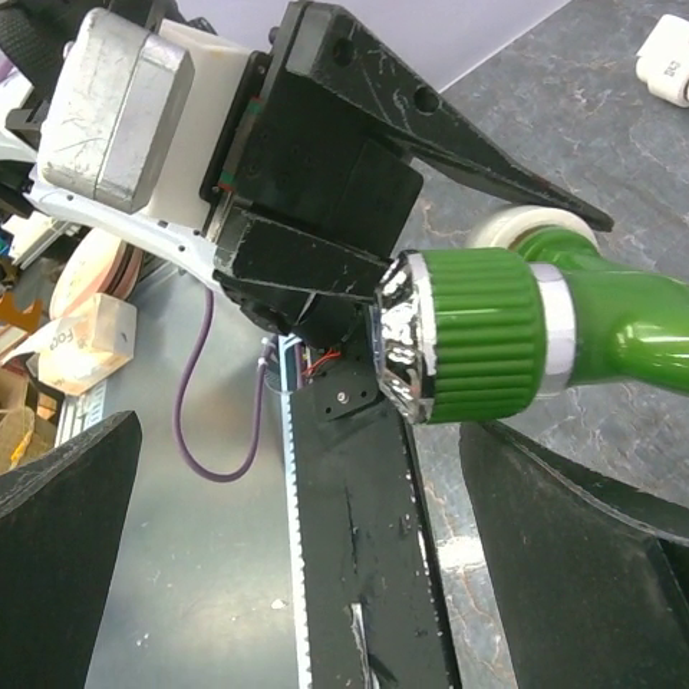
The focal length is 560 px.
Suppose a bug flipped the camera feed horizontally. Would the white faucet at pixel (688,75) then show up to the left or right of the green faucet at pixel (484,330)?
left
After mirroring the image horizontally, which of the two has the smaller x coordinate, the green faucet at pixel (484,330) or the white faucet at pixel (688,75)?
the white faucet
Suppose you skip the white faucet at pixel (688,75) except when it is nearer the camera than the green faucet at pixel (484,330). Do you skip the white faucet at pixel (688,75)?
yes
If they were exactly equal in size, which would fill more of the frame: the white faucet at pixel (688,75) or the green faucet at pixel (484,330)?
the green faucet
